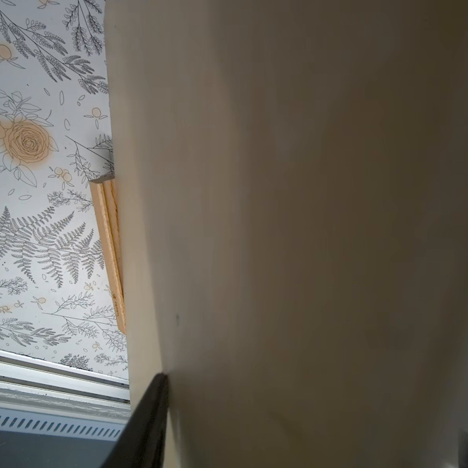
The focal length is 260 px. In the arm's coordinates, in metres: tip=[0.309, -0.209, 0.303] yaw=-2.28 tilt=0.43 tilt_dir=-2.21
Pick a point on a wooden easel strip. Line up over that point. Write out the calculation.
Wooden easel strip: pixel (102, 186)
Where the gripper would land: (116, 194)
Offset right in the image ~ -0.013 m
Offset up in the image ~ 0.010 m
Image right, in the arm's axes = (cos(yaw), sin(yaw)) = (cos(-2.28), sin(-2.28)) = (-0.651, -0.759)
Image up, in the arm's axes = (-sin(yaw), cos(yaw)) = (0.759, -0.651)
Move = offset right * image right + offset up * image up = -0.013 * (-0.651, -0.759) + 0.010 * (0.759, -0.651) = (0.016, 0.003) m
New position = tip + move = (0.309, -0.209) + (0.016, 0.003) = (0.325, -0.206) m
Length of the move = sqrt(0.016**2 + 0.003**2) = 0.016 m
Lined up before the move (within 0.02 m)? 0.016 < 0.02, so yes
